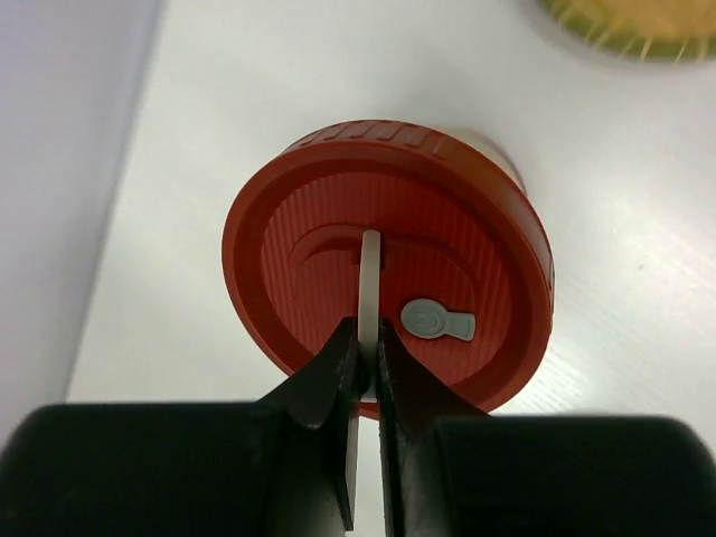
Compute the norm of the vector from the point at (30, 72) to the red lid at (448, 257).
About 355mm.
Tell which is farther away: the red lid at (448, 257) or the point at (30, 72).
The point at (30, 72), it's more distant.
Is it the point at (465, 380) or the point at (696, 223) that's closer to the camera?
The point at (465, 380) is closer.
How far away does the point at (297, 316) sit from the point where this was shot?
160mm, roughly.
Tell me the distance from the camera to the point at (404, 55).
Its depth is about 267mm.
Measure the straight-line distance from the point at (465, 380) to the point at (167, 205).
Around 332mm, point to point.
